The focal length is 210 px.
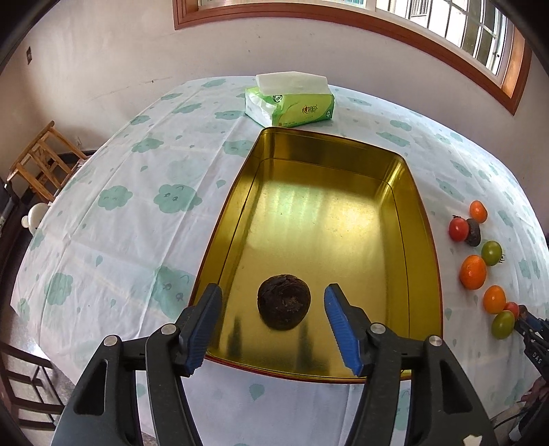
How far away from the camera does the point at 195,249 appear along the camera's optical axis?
19.2cm

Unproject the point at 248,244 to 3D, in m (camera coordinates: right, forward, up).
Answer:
(-0.023, 0.195, -0.010)

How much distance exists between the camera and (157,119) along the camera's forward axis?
14.01 inches

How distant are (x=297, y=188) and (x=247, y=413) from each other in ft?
0.746

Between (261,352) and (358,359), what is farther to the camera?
(261,352)

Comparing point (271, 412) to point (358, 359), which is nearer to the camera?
point (358, 359)

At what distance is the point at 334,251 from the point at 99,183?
0.354 m

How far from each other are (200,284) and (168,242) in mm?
93

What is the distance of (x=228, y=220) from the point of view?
0.171 meters

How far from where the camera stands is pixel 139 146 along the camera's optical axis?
29.6 cm

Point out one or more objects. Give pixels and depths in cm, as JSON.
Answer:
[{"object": "green tissue pack", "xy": [290, 100], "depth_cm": 27.7}, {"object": "gold-lined tin", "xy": [343, 226], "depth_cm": 21.0}, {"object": "dark brown fruit", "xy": [284, 306], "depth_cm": 14.0}]

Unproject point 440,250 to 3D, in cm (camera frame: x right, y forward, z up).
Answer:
(20.2, 19.6, -2.1)

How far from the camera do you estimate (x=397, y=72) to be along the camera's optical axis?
0.508 m

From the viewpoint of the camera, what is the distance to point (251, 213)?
215 millimetres

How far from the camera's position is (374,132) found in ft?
1.094

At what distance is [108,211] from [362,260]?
1.010ft

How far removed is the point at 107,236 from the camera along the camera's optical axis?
195 millimetres

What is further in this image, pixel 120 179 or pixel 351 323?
pixel 120 179
